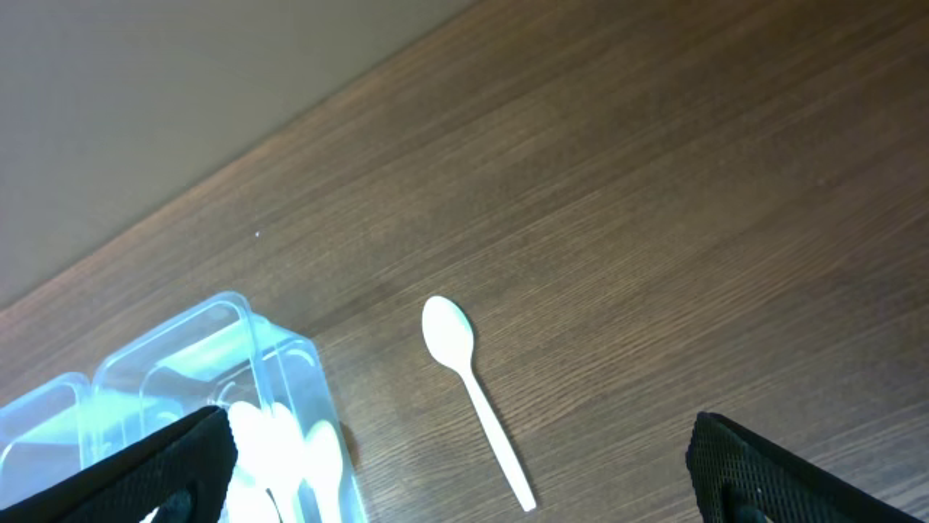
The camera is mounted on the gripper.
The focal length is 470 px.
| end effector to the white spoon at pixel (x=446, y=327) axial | 9.6 in. |
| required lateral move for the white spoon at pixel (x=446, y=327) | Left. |
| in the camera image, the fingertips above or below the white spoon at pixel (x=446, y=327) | Below. |
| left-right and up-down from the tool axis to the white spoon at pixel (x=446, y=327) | Left: 0.5 in, then down: 5.2 in. |
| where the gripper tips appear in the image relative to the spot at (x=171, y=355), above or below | Below. |
